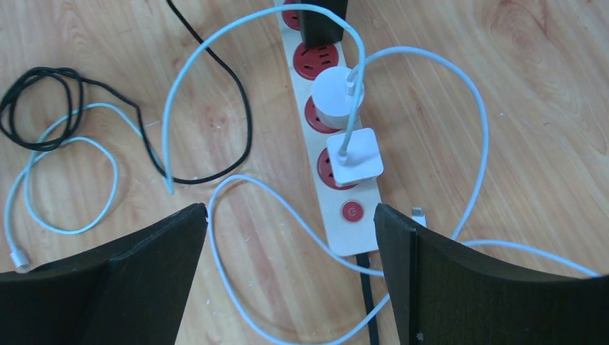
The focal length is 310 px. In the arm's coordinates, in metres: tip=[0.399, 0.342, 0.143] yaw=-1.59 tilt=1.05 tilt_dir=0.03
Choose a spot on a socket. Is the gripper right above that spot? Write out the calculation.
Socket: pixel (352, 230)
Spot straight below the gripper: (304, 218)
Gap right in the picture ≈ 0.036 m
Gap up in the picture ≈ -0.009 m
Picture right, in the arm's axes = (cos(yaw), sin(yaw)) = (cos(-1.59), sin(-1.59)) = (-0.019, -1.000)
Picture up, in the arm's axes = (-sin(yaw), cos(yaw)) = (1.000, -0.019)
Move = gap right × picture right + gap up × picture up = 0.036 × (-0.019, -1.000) + (-0.009) × (1.000, -0.019) = (-0.010, -0.036) m
Target = tip + move = (0.399, 0.342) + (-0.010, -0.036) = (0.389, 0.306) m
Length of the move = √((-0.010)² + (-0.036)²) = 0.037 m
Lined up (within 0.02 m)? 0.037 ≥ 0.02, so no
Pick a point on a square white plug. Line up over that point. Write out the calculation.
Square white plug: pixel (355, 157)
Spot straight below the gripper: (304, 218)
Gap right in the picture ≈ 0.036 m
Gap up in the picture ≈ 0.038 m
Picture right, in the arm's axes = (cos(yaw), sin(yaw)) = (cos(-1.59), sin(-1.59)) = (-0.019, -1.000)
Picture up, in the arm's axes = (-sin(yaw), cos(yaw)) = (1.000, -0.019)
Move = gap right × picture right + gap up × picture up = 0.036 × (-0.019, -1.000) + 0.038 × (1.000, -0.019) = (0.037, -0.037) m
Target = tip + move = (0.399, 0.342) + (0.037, -0.037) = (0.436, 0.305) m
Length of the move = √(0.037² + (-0.037)²) = 0.052 m
Lined up to begin with (within 0.02 m)? 0.052 ≥ 0.02, so no
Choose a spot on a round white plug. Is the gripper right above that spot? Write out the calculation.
Round white plug: pixel (334, 93)
Spot straight below the gripper: (304, 218)
Gap right in the picture ≈ 0.023 m
Gap up in the picture ≈ 0.078 m
Picture right, in the arm's axes = (cos(yaw), sin(yaw)) = (cos(-1.59), sin(-1.59)) = (-0.019, -1.000)
Picture up, in the arm's axes = (-sin(yaw), cos(yaw)) = (1.000, -0.019)
Move = gap right × picture right + gap up × picture up = 0.023 × (-0.019, -1.000) + 0.078 × (1.000, -0.019) = (0.078, -0.024) m
Target = tip + move = (0.399, 0.342) + (0.078, -0.024) = (0.477, 0.318) m
Length of the move = √(0.078² + (-0.024)²) = 0.082 m
Lined up (within 0.02 m)? 0.082 ≥ 0.02, so no
